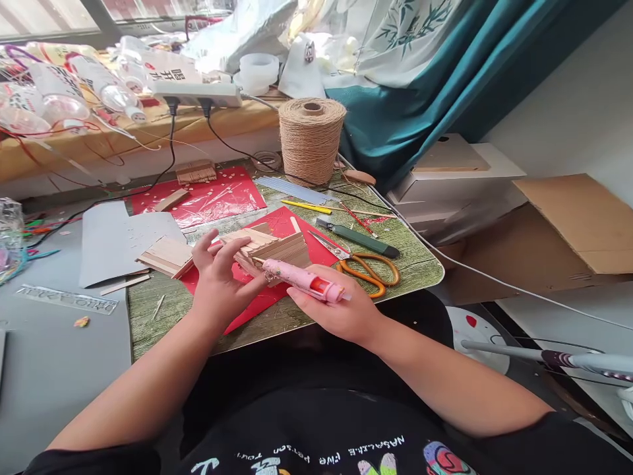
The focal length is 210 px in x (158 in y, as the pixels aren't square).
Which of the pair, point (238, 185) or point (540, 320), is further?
point (540, 320)

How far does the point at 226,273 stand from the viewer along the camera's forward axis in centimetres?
26.2

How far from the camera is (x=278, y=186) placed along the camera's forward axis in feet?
1.74

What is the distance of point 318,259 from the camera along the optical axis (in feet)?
1.38

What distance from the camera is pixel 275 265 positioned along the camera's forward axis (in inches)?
9.46

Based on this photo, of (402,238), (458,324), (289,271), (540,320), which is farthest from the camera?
(458,324)

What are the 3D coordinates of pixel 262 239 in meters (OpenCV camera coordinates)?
(-0.076, 0.005, 0.286)

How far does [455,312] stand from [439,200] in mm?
727

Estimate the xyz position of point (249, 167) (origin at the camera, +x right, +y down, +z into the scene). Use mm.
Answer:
(-186, -252, 566)

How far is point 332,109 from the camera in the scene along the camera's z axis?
403 millimetres

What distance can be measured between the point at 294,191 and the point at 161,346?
0.46m

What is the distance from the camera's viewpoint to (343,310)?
0.23m

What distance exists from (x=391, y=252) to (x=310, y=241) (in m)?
0.17

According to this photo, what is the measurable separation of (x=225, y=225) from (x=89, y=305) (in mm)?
310

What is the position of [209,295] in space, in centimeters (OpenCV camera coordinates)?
(-14.1, 10.1, 26.0)

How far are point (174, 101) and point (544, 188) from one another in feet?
3.28

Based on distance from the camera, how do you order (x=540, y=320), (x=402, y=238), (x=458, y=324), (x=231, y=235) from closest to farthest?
(x=231, y=235), (x=402, y=238), (x=540, y=320), (x=458, y=324)

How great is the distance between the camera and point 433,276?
0.42m

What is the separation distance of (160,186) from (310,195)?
38.8 cm

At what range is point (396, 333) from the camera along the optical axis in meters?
0.24

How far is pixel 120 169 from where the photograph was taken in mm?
507

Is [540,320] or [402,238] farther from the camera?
[540,320]
